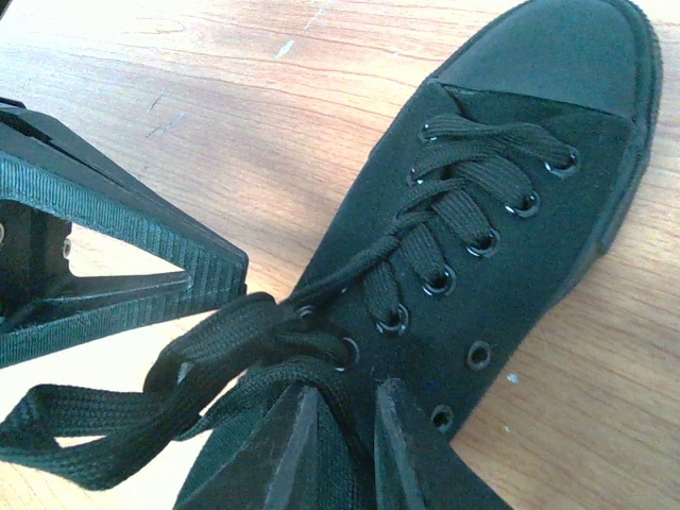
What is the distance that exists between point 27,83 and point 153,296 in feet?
1.186

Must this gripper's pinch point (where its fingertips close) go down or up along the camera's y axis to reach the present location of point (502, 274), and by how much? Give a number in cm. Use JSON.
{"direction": "up", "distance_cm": 2.8}

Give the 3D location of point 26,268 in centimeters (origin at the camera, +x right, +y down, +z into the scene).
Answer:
(-8.7, 0.4, 11.4)

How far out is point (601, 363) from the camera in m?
0.136

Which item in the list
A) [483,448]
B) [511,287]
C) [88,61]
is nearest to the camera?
[511,287]

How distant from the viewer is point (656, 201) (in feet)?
0.475

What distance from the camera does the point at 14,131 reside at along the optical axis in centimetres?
10.5

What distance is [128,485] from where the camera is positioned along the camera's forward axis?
0.190 meters

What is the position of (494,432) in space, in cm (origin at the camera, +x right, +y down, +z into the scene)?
(5.3, 6.1, 14.1)

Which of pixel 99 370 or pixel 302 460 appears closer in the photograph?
pixel 302 460

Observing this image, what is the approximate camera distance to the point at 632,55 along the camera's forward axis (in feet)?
0.405

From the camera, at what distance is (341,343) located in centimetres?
11.2

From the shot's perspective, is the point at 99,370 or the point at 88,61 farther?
the point at 88,61

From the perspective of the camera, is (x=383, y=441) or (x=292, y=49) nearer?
(x=383, y=441)

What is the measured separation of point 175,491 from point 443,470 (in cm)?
16.8

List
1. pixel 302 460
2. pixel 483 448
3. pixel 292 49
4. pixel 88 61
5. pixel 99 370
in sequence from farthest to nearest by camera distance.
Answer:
pixel 88 61
pixel 292 49
pixel 99 370
pixel 483 448
pixel 302 460

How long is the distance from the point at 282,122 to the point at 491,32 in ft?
0.381

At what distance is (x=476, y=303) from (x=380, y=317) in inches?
1.03

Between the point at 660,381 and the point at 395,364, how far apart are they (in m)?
0.089

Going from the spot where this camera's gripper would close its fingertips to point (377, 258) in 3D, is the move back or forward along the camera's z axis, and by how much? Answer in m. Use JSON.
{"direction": "forward", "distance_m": 0.026}

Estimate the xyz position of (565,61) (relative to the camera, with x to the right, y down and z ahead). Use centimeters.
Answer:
(7.0, -6.0, 12.8)

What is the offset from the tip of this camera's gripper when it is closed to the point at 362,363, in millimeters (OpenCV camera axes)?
(5, -5, 15)

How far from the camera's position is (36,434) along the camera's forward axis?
0.096 m

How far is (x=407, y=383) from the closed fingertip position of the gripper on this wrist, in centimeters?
2.0

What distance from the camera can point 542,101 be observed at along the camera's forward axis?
0.126 metres

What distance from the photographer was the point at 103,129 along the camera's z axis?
11.40 inches
